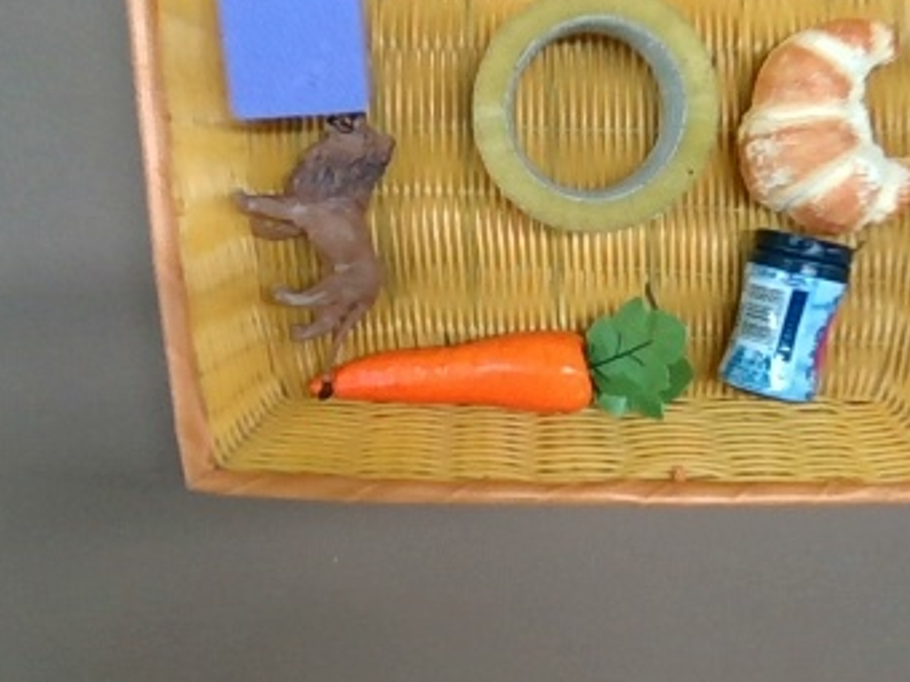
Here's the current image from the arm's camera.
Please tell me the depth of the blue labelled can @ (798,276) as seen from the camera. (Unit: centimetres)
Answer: About 48.7 centimetres
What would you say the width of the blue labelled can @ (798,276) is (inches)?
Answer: About 1.7 inches
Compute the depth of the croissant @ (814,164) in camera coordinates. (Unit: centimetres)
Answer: About 47.3 centimetres
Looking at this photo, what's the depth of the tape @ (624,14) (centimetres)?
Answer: About 47.3 centimetres
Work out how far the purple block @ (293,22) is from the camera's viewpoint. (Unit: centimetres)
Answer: About 43.9 centimetres
